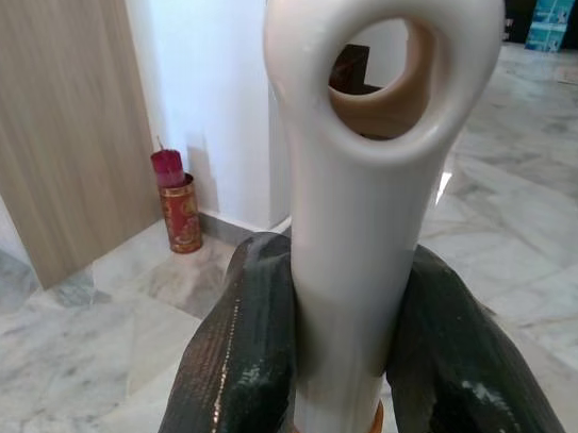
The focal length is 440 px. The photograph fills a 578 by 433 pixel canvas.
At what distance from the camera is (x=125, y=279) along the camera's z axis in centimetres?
119.8

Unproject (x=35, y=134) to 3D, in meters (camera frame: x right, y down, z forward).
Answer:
(-0.591, -0.191, 1.032)

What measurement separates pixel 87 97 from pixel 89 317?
555 mm

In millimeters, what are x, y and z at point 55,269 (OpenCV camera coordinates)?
(-621, 143, 1167)

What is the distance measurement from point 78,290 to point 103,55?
615mm

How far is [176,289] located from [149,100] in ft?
1.777

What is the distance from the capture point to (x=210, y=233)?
135.6cm

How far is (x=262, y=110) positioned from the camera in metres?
1.042

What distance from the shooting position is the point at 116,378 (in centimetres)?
94.2

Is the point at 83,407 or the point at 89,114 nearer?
the point at 83,407

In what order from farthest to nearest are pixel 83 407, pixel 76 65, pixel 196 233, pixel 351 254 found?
pixel 196 233
pixel 76 65
pixel 83 407
pixel 351 254

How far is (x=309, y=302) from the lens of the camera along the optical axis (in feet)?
0.234

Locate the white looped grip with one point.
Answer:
[372,184]

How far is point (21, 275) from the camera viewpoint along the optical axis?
120.7cm

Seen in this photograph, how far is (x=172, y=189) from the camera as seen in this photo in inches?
46.44

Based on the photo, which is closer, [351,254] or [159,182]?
[351,254]

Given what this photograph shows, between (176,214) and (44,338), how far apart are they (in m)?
0.437

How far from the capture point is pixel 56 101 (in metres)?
1.052
